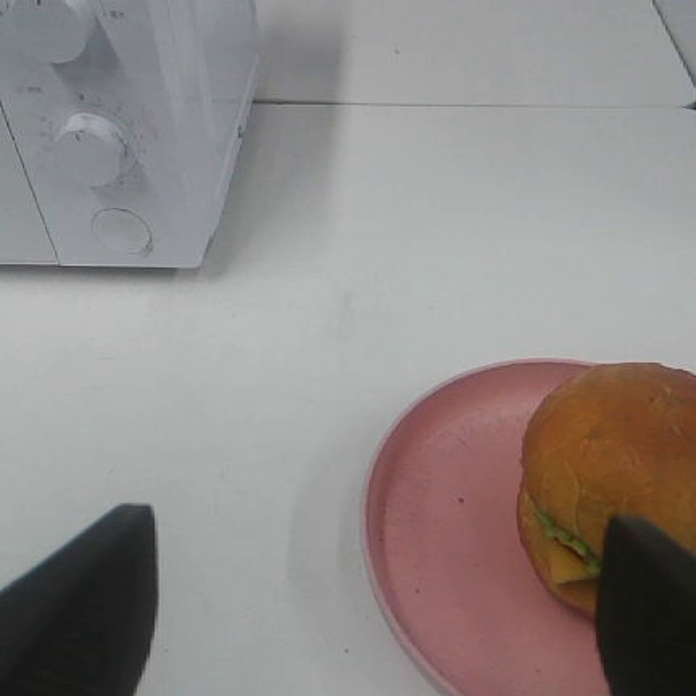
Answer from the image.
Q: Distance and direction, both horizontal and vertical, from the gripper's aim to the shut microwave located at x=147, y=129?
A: Getting the TCP in line with the shut microwave located at x=147, y=129 takes 12.7 centimetres left and 3.0 centimetres up.
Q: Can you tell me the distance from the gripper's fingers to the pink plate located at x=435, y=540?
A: The Euclidean distance from the gripper fingertips to the pink plate located at x=435, y=540 is 28.3 centimetres.
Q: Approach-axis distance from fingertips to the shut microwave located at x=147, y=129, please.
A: In the pointing direction, the distance still to close between the jaws and the shut microwave located at x=147, y=129 is 37.1 centimetres.
